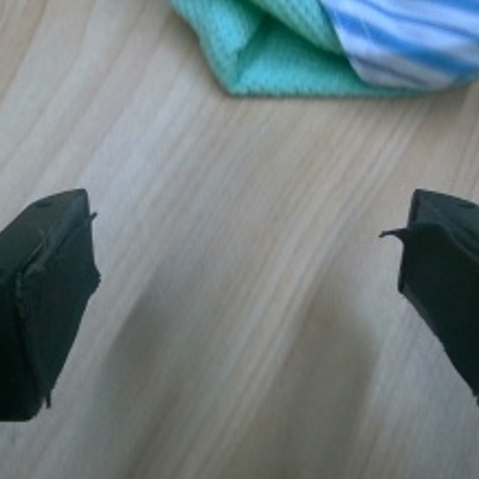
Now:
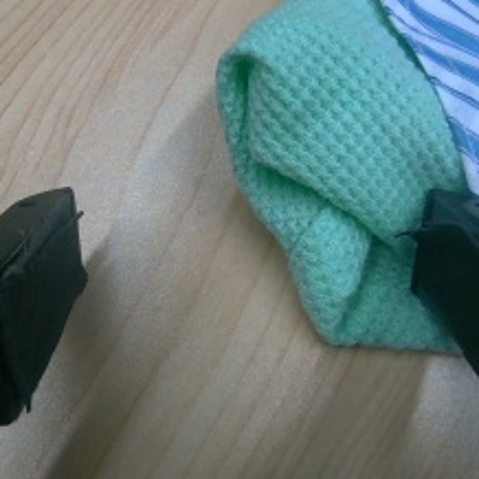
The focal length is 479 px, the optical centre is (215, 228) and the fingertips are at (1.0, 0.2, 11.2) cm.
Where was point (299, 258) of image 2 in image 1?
[205, 31]
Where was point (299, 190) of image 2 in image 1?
out of view
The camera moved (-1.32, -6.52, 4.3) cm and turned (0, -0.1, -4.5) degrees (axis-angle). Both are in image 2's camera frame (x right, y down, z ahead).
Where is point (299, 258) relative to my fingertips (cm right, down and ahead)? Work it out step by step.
In image 1: (205, 31)
Lens distortion: small
With the camera's turn undone = (205, 31) rotated by (0, 0.1, 4.5) degrees = (221, 31)
Shift in y = 31 − 258 = -227 px
Pixels from centre = 31 − 228 = -197 px
Depth = (focal length × move down − pixels from centre × move ahead) ÷ shift = (479 × (-6.52) − (-197) × 4.3) ÷ (-227) = (-3123.08 − (-847.1)) ÷ (-227) = -2275.98 ÷ (-227) = 10.0 cm
Right of the camera = (x − centre x) × depth ÷ focal length = (299 − 215) × 10.0 ÷ 479 = 1.8 cm
Down from the camera = (y − centre y) × depth ÷ focal length = (258 − 228) × 10.0 ÷ 479 = 0.6 cm
From the fingertips = (right, down, depth) − fingertips = (1.8, 0.6, 10.0) − (1.0, 0.2, 11.2) = (0.8, 0.4, -1.2) cm
Between the fingers? yes
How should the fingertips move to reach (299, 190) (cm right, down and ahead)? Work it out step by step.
In image 1: out of view, so can't triangulate
Depth ≈ 10.2 cm
Right of the camera = (x − centre x) × depth ÷ focal length = (299 − 215) × 10.2 ÷ 479 = 1.8 cm
Down from the camera = (y − centre y) × depth ÷ focal length = (190 − 228) × 10.2 ÷ 479 = -0.8 cm
From the fingertips = (right, down, depth) − fingertips = (1.8, -0.8, 10.2) − (1.0, 0.2, 11.2) = (0.8, -1.0, -1.0) cm
Between the fingers? maybe
